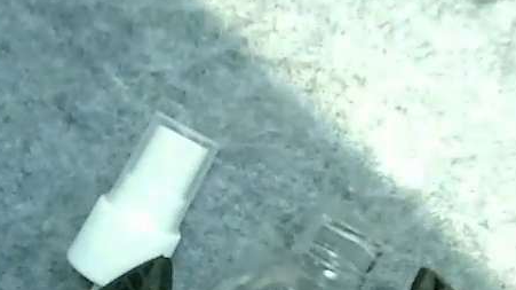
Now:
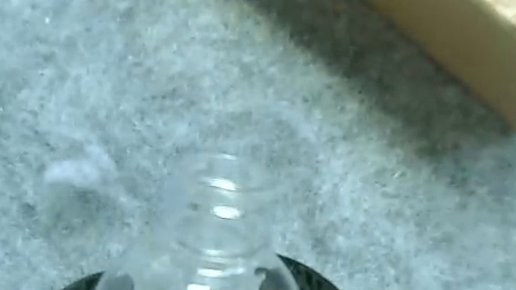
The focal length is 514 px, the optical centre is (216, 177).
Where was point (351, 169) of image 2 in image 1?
out of view
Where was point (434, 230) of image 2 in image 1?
out of view
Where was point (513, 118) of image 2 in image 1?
out of view
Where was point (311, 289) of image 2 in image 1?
on the gripper
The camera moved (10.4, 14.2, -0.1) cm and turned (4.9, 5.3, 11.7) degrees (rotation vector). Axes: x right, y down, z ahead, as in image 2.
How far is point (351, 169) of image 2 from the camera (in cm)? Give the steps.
Same point in image 1: out of view, so can't triangulate
Depth by eye ≈ 14.2 cm
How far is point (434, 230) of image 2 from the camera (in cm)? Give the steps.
Same point in image 1: out of view, so can't triangulate
Depth by eye ≈ 14.4 cm
